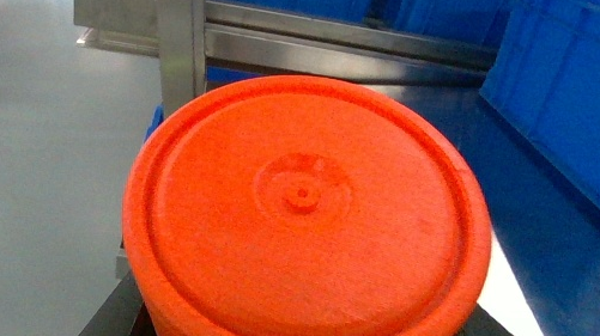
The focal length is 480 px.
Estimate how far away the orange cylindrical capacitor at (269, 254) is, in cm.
6.2
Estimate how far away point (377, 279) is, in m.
0.061
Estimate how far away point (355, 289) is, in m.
0.060
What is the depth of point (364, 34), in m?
0.717
